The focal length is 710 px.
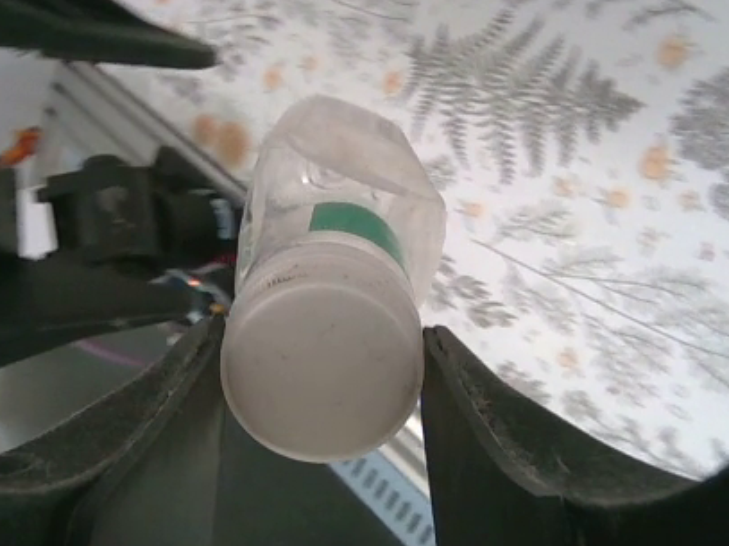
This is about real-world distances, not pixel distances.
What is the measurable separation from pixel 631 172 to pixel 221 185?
0.336 metres

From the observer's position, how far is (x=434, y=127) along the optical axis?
0.462 m

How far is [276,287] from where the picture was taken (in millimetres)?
132

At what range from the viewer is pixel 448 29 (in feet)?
1.482

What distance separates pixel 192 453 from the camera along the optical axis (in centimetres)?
10.7

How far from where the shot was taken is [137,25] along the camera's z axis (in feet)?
0.679

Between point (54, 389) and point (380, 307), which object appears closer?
point (380, 307)

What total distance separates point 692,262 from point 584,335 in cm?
7.1

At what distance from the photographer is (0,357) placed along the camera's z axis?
22.9 centimetres

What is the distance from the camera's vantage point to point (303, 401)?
137 mm

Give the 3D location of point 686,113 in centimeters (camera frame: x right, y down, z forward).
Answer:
(16.7, -8.3, 36.9)

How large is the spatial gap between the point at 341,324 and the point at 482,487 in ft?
0.161

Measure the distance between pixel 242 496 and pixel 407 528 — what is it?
16.8cm

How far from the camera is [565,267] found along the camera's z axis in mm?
414

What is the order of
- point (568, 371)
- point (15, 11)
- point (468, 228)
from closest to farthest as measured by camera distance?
point (15, 11) → point (568, 371) → point (468, 228)

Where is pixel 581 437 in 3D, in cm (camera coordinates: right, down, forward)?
(2.7, 2.0, 8.9)

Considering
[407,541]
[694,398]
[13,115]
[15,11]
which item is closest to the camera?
[15,11]

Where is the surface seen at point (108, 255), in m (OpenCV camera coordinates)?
(-0.174, -0.012, 0.470)

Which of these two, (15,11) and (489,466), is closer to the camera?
(489,466)

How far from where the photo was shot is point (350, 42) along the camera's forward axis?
501 millimetres

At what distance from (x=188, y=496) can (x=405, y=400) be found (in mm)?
49

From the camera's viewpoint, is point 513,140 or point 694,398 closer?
point 694,398

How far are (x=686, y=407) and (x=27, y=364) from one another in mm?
721
